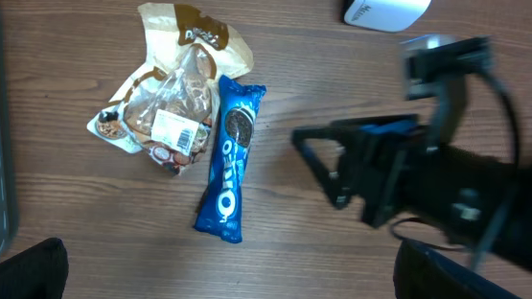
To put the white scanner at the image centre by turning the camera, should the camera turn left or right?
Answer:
right
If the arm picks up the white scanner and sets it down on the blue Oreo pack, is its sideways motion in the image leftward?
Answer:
yes
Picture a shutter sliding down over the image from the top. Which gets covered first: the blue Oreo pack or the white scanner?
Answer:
the white scanner
